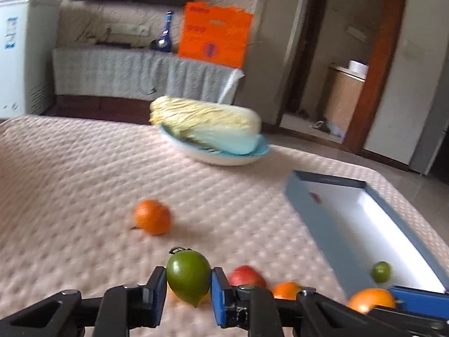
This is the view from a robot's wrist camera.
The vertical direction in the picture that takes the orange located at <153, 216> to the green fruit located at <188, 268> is down.
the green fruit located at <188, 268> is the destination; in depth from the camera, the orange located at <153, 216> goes closer
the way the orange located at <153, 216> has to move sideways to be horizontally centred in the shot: right.
